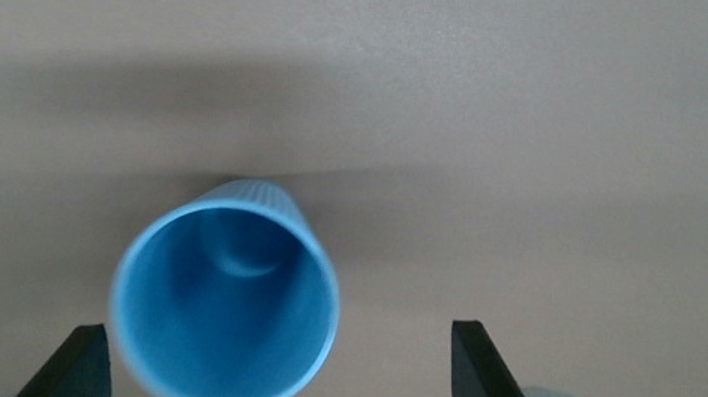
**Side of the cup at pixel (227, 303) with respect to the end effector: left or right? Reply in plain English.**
From what I can see, left.

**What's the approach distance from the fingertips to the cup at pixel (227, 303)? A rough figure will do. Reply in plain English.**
That'd be 12 cm.

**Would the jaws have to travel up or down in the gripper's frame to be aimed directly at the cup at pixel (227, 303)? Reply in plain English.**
The gripper should go down.

